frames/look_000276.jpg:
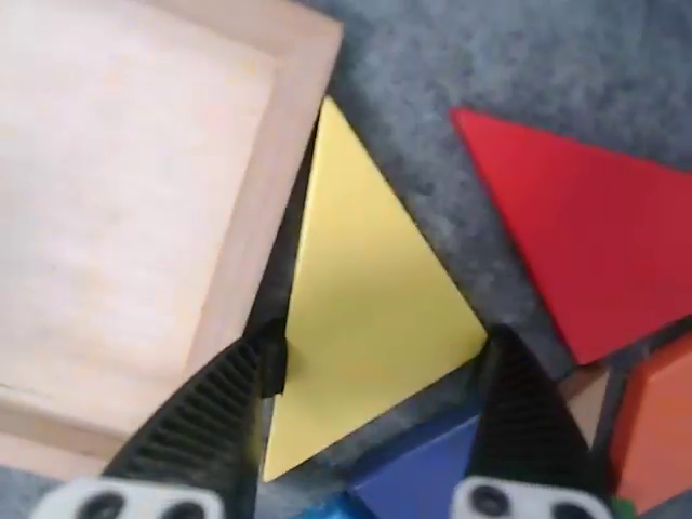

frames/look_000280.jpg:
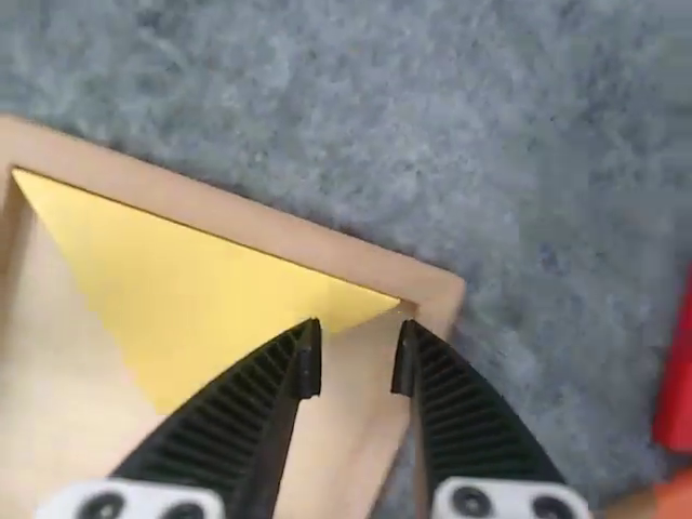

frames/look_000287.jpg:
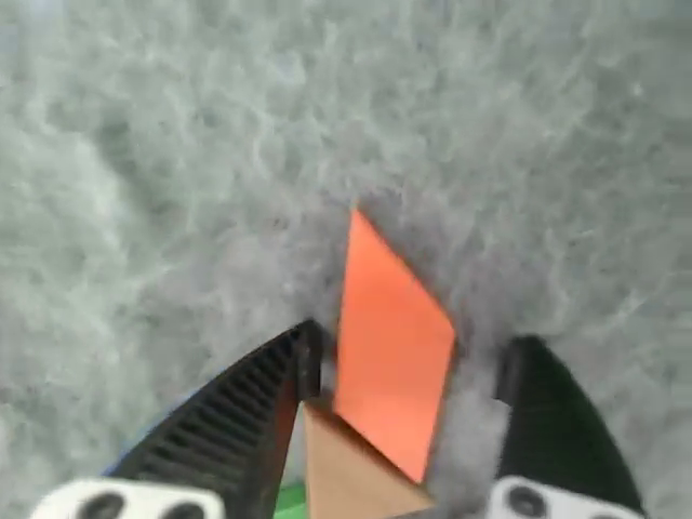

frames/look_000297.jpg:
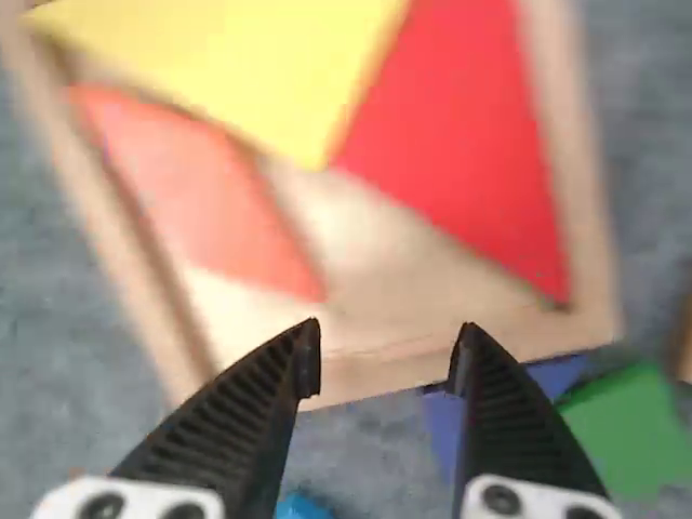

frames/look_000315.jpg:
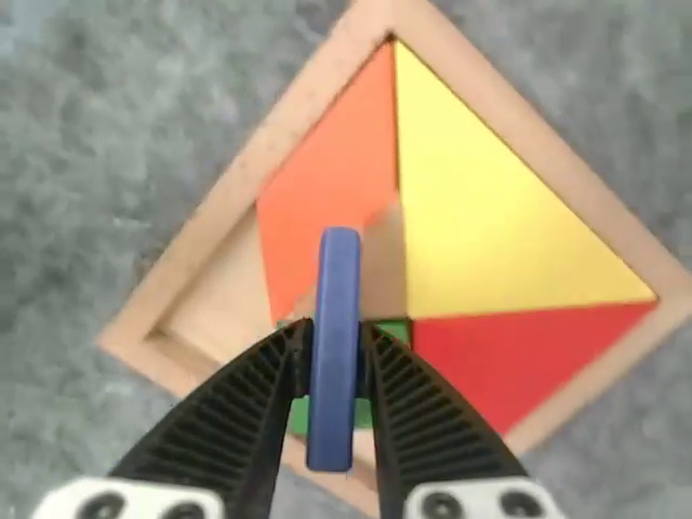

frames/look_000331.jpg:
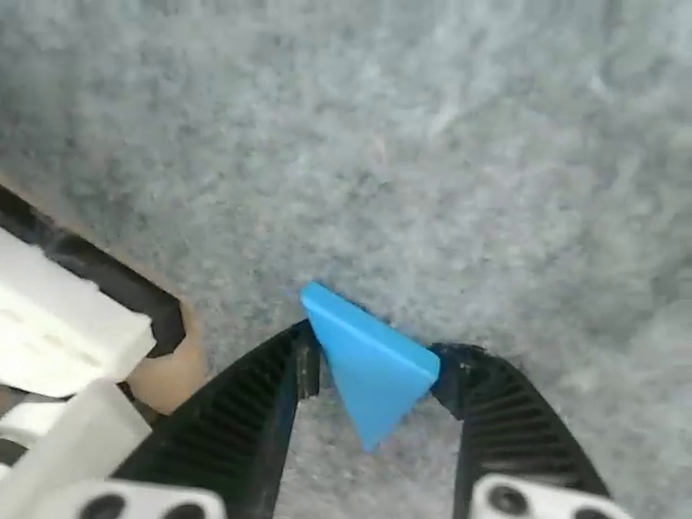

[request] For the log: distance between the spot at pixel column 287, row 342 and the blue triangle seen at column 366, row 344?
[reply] Somewhere around 2 centimeters.
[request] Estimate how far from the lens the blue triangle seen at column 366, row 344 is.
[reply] Around 11 centimeters.
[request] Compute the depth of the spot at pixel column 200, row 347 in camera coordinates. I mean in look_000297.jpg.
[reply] It's 14 centimeters away.
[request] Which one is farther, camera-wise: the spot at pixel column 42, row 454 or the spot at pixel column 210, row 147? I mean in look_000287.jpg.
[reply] It would be the spot at pixel column 42, row 454.
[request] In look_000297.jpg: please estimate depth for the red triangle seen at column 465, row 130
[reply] 11 centimeters, roughly.
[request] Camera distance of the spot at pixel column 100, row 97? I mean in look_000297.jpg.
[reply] Depth: 11 centimeters.
